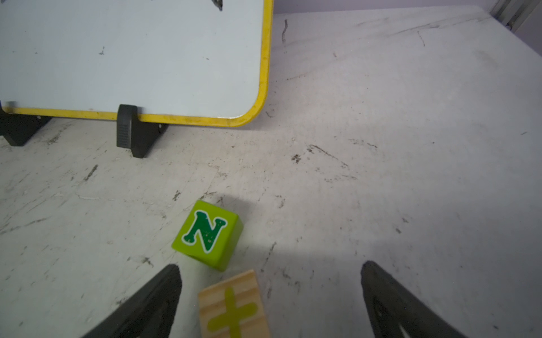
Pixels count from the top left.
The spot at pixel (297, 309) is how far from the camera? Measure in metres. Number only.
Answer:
0.101
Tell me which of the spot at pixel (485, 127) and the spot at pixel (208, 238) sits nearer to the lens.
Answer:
spot at pixel (208, 238)
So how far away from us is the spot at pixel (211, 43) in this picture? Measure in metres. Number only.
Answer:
0.135
